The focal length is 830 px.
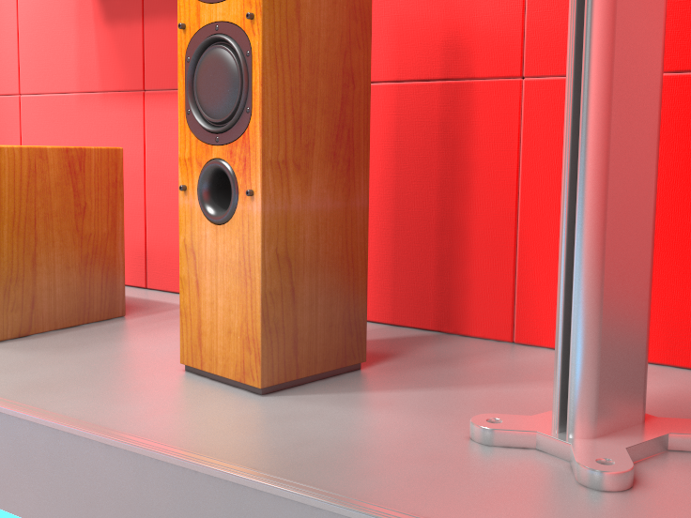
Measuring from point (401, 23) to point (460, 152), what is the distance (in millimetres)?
289

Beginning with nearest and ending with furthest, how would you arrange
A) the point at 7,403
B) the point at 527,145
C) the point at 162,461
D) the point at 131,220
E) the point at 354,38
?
the point at 162,461 → the point at 7,403 → the point at 354,38 → the point at 527,145 → the point at 131,220

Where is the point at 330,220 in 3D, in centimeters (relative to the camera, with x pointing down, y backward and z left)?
(-6, -130, 2)

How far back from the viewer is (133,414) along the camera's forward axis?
1.15 meters

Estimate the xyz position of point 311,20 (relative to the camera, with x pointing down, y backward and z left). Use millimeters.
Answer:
(-354, -1226, 51)

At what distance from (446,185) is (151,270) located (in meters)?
0.87

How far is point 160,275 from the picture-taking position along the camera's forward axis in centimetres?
211

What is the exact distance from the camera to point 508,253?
157cm

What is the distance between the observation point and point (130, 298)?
2.01m

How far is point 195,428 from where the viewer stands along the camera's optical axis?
1093 mm

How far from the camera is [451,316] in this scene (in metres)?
1.65

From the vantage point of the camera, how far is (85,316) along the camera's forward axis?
1.71 metres

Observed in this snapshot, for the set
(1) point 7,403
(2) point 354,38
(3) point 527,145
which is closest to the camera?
(1) point 7,403

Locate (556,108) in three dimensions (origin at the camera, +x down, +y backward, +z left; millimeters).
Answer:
(-273, -1490, -381)

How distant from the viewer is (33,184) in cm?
158

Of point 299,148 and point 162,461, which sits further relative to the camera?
point 299,148

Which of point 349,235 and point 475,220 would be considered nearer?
point 349,235

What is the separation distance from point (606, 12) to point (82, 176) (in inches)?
43.8

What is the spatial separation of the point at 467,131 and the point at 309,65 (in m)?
0.46

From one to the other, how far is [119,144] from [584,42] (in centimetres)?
147

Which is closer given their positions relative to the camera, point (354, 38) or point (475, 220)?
point (354, 38)

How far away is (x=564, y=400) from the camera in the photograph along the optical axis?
1.02 metres

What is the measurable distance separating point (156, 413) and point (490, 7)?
0.95m
